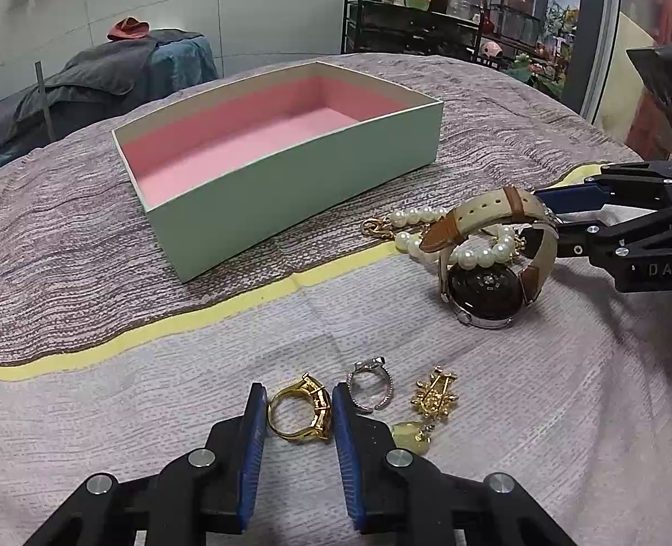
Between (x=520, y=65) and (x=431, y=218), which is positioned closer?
(x=431, y=218)

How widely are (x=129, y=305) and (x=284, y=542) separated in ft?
0.437

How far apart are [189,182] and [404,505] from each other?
23.9cm

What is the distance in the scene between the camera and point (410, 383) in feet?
0.414

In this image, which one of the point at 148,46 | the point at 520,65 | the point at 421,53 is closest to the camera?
the point at 148,46

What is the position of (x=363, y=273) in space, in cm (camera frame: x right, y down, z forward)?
(1.3, 0.0, 16.7)

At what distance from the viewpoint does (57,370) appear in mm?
117

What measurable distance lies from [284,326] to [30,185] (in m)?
0.322

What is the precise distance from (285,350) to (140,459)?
0.073m

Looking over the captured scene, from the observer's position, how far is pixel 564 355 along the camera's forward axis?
0.128 metres

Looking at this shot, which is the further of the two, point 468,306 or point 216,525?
point 468,306

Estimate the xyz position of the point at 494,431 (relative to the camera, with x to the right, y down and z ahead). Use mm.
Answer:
(62, 58, 110)

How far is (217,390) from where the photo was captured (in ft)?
0.399

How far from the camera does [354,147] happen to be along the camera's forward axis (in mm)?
183

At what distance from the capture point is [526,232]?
0.171 meters

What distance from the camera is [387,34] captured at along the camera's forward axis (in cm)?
75.6

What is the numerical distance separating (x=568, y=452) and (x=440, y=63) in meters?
0.569

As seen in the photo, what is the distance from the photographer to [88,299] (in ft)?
0.498

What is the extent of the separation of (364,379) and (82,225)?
220 mm

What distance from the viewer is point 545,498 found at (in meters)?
0.085

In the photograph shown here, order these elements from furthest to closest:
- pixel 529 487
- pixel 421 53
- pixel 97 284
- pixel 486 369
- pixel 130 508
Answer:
pixel 421 53 → pixel 97 284 → pixel 486 369 → pixel 529 487 → pixel 130 508

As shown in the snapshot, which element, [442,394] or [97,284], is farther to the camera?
[97,284]

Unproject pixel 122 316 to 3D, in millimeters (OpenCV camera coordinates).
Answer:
(-106, 20, 146)
